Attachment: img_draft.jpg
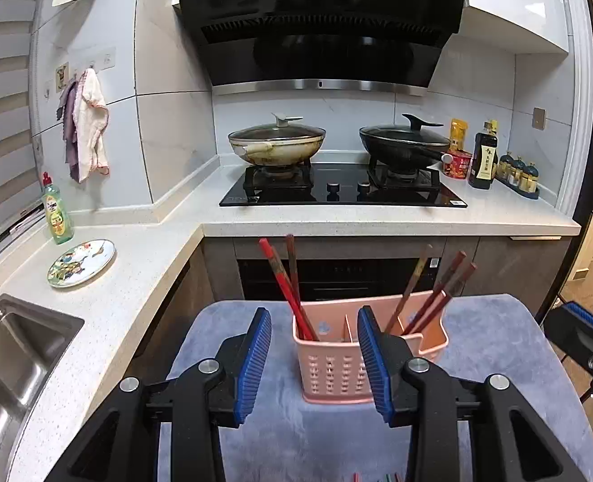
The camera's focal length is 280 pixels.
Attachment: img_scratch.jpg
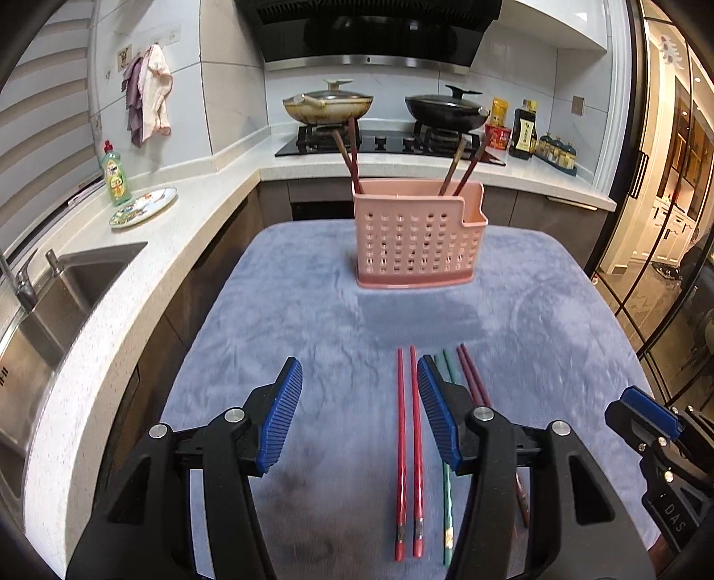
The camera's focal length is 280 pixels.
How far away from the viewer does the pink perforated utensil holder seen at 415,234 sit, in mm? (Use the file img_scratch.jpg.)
The depth is 348 mm.

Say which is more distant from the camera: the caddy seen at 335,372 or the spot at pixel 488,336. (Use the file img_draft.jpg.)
The spot at pixel 488,336 is further.

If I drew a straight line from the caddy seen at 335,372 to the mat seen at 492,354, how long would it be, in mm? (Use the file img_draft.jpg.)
I'd say 297 mm.

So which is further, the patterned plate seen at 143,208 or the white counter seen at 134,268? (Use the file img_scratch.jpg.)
The patterned plate is the farther one.

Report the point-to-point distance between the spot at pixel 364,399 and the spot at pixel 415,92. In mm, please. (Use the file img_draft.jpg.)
Estimated: 1121 mm.

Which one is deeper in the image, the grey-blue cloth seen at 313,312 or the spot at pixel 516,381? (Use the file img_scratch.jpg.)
Looks like the grey-blue cloth seen at 313,312.

